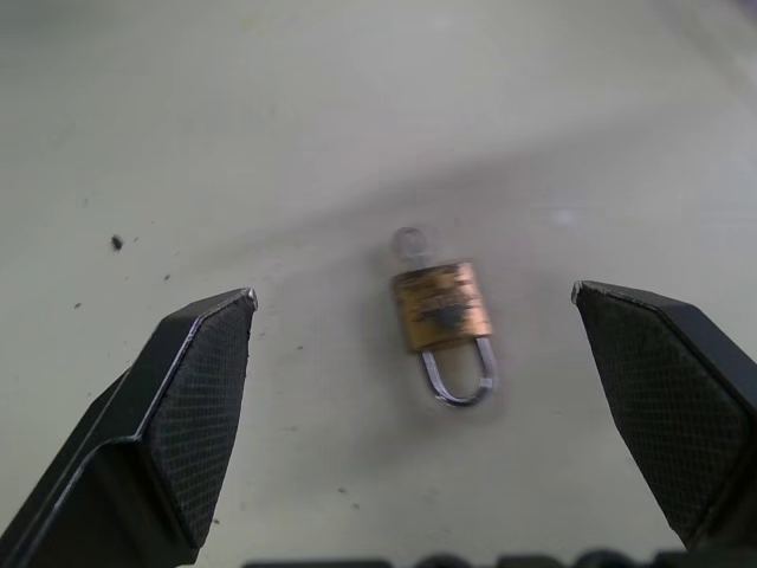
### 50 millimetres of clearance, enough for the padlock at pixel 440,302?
Yes.

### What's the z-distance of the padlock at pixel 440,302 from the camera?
0.115 metres.

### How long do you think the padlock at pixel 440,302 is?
0.048 metres.

